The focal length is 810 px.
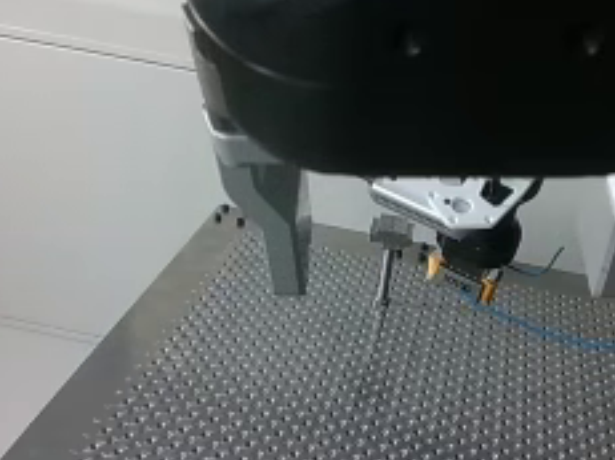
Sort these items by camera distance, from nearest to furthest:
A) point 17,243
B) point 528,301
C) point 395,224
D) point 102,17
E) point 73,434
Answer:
point 73,434 < point 395,224 < point 528,301 < point 102,17 < point 17,243

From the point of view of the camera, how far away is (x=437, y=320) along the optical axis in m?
0.900

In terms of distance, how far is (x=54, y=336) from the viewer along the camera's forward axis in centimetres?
190.9

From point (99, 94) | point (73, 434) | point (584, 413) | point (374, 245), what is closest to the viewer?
point (73, 434)

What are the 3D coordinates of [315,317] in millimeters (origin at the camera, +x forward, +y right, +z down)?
(885, 9, 96)

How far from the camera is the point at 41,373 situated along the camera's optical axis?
180.2 centimetres

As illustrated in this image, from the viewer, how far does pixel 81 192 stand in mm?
1699

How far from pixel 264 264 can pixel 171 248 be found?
760 millimetres

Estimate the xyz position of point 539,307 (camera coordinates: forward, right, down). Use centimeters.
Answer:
(94.0, 27.5, 9.2)

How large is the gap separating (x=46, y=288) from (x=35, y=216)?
0.179 meters

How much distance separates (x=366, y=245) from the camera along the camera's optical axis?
103.6 centimetres

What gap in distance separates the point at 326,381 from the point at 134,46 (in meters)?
0.959

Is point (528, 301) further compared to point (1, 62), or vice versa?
point (1, 62)

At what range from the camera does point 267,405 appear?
2.472 ft

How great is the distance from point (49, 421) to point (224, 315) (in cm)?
21.8

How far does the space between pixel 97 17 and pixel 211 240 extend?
2.803 feet

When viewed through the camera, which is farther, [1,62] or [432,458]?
[1,62]

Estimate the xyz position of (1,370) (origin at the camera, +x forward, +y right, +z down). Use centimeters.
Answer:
(179.9, -64.6, 30.0)

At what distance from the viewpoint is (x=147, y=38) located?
5.228ft

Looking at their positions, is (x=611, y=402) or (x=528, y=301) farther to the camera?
(x=528, y=301)

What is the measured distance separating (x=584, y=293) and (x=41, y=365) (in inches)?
49.85

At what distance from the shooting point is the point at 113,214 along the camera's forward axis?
5.581ft

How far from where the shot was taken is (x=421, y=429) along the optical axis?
2.419 ft
